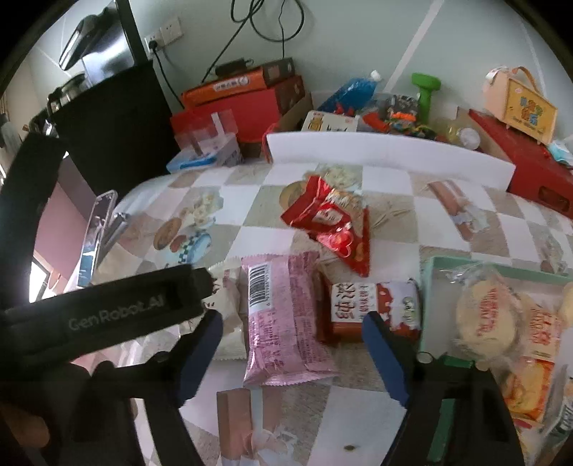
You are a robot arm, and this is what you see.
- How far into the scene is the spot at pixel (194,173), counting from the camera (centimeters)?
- About 33.2 centimeters
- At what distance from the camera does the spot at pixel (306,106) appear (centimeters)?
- About 45.5 centimeters
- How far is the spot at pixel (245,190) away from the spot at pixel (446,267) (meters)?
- About 0.239 meters
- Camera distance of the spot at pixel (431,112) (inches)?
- About 15.4 inches
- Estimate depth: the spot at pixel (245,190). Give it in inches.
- About 10.7 inches
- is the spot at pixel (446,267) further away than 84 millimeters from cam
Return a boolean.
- True
